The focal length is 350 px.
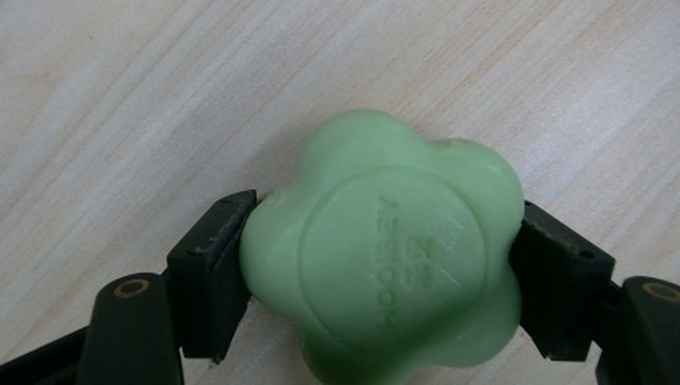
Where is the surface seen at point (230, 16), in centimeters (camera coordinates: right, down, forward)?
(-3.2, -5.2, 10.2)

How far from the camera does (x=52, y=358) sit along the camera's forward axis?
6.0 cm

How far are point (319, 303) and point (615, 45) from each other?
11.6cm

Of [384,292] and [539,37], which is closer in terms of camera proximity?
[384,292]

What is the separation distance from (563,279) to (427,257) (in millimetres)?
27

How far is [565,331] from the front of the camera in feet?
0.227

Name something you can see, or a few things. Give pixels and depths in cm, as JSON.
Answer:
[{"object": "green flower-shaped soap", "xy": [385, 254], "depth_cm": 6.9}]

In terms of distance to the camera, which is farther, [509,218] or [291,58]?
[291,58]

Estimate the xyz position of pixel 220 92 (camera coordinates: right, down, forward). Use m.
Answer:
(-0.035, -0.030, 0.103)

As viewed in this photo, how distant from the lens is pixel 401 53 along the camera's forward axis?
0.104 m

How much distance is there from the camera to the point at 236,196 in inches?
4.03

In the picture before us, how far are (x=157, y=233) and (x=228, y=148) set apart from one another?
33 millimetres

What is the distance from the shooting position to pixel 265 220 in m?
0.072

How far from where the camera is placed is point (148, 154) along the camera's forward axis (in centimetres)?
10.3

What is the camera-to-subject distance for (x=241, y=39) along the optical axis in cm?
10.2

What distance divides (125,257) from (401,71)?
10.0 cm

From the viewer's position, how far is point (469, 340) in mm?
74

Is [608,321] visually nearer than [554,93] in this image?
Yes
